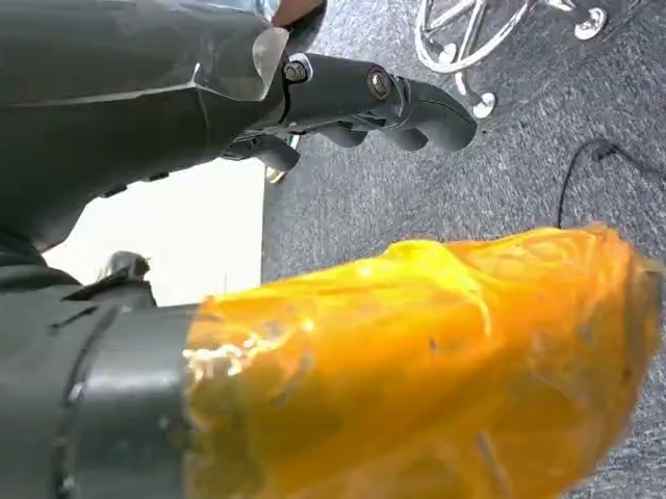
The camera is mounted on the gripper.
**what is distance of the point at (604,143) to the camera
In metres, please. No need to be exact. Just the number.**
0.35

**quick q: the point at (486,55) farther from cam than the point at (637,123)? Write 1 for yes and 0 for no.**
1

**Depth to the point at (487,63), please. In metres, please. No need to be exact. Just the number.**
0.46

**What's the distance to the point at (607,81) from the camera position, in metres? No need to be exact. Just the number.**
0.35

